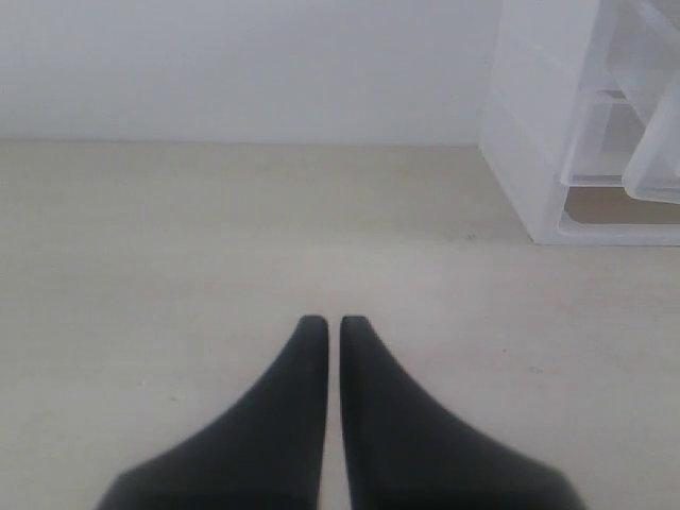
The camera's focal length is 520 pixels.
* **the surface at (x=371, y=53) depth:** 58.5 centimetres
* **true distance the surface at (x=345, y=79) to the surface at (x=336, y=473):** 43.7 centimetres
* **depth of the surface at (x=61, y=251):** 46.1 centimetres
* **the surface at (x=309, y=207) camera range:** 52.9 centimetres
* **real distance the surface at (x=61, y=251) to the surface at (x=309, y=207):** 22.8 centimetres
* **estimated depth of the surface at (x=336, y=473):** 28.9 centimetres
